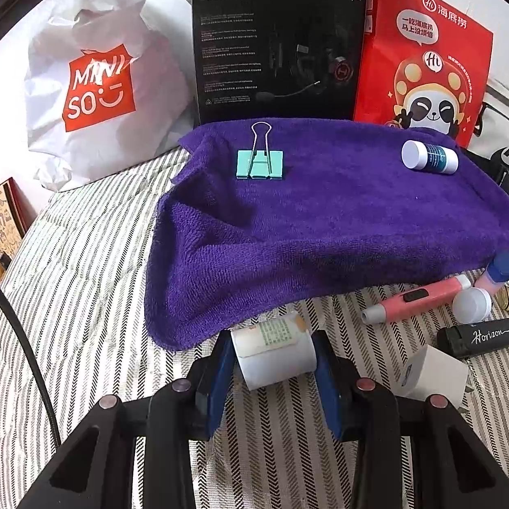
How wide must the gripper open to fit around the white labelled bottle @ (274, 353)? Roughly 31 mm.
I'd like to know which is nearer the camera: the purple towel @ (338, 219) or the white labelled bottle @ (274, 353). The white labelled bottle.
